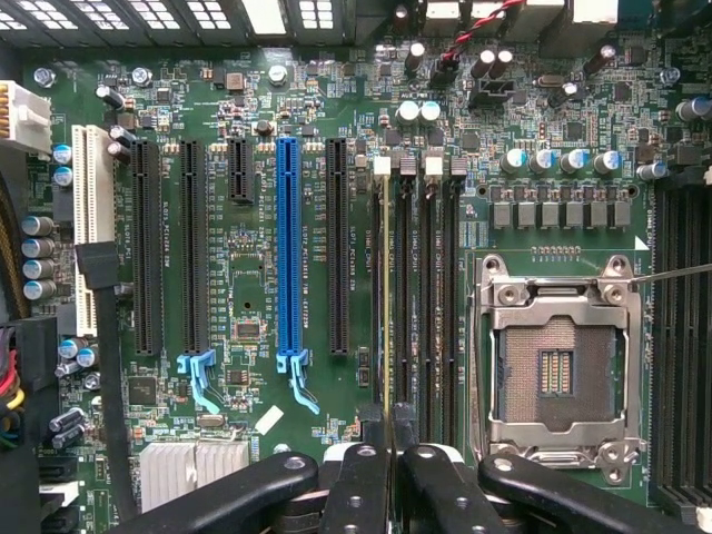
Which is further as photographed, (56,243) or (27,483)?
(56,243)

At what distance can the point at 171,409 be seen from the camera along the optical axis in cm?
19.2

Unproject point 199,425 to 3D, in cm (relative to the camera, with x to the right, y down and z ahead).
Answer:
(-6.8, 6.7, 19.1)

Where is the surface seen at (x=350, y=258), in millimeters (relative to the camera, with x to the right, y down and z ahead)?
(-2, -6, 189)

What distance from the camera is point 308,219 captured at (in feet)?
0.622

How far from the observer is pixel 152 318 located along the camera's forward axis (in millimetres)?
185

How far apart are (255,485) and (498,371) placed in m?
0.131

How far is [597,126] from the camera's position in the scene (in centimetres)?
18.9

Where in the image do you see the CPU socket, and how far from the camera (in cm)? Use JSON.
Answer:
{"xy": [556, 373], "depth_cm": 19.2}

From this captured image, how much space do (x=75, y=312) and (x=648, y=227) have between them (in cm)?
25.2

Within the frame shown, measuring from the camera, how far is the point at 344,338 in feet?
0.612

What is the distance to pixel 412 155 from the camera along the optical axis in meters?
0.188

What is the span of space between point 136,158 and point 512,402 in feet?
0.622

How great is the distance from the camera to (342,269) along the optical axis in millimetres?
186

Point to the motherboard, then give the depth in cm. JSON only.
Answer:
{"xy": [257, 223], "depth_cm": 19.0}

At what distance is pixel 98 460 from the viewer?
192 millimetres

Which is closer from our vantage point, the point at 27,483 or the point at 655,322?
the point at 27,483

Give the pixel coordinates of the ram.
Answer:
(386, 289)

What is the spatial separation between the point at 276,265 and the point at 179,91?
0.086 m
